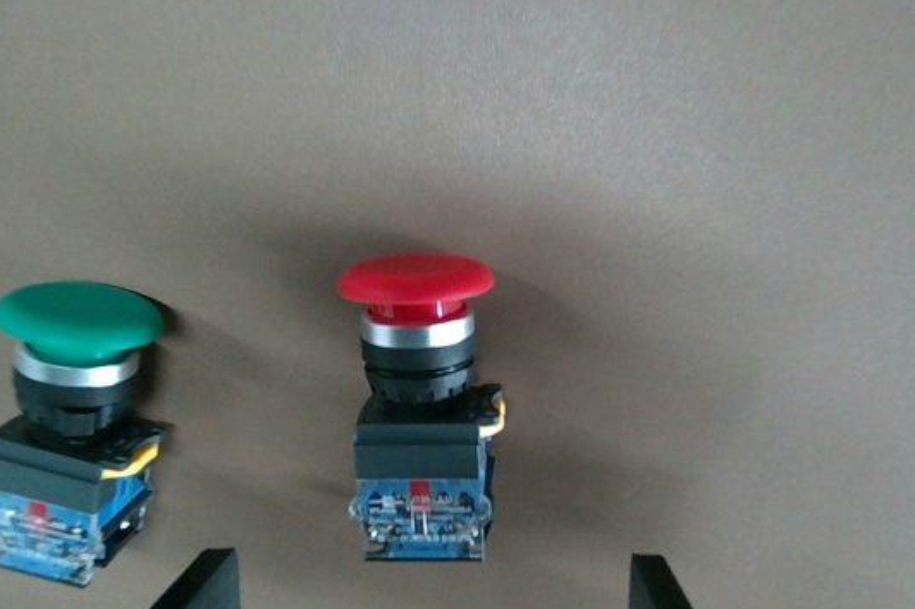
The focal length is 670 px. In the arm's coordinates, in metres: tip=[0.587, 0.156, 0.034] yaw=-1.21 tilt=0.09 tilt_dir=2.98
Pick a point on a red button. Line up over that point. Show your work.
Red button: pixel (417, 410)
Going straight down, the gripper lands at: (444, 544)
Offset right in the image ≈ -0.006 m
Offset up in the image ≈ 0.036 m
Image right, in the arm's axes = (cos(yaw), sin(yaw)) = (cos(-1.21), sin(-1.21)) = (0.353, -0.936)
Image up, in the arm's axes = (-sin(yaw), cos(yaw)) = (0.936, 0.353)
Move = offset right * image right + offset up * image up = -0.006 * (0.353, -0.936) + 0.036 * (0.936, 0.353) = (0.032, 0.018) m
New position = tip + move = (0.587, 0.156) + (0.032, 0.018) = (0.619, 0.174) m
Distance to move = sqrt(0.032^2 + 0.018^2) = 0.037 m
Lined up before the move (within 0.02 m)? 0.037 >= 0.02, so no
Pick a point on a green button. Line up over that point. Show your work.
Green button: pixel (69, 429)
Going straight down, the gripper lands at: (444, 544)
Offset right in the image ≈ -0.096 m
Offset up in the image ≈ 0.033 m
Image right, in the arm's axes = (cos(yaw), sin(yaw)) = (cos(-1.21), sin(-1.21)) = (0.353, -0.936)
Image up, in the arm's axes = (-sin(yaw), cos(yaw)) = (0.936, 0.353)
Move = offset right * image right + offset up * image up = -0.096 * (0.353, -0.936) + 0.033 * (0.936, 0.353) = (-0.003, 0.102) m
New position = tip + move = (0.587, 0.156) + (-0.003, 0.102) = (0.584, 0.258) m
Distance to move = sqrt((-0.003)^2 + 0.102^2) = 0.102 m
Lined up before the move (within 0.02 m)? 0.102 >= 0.02, so no
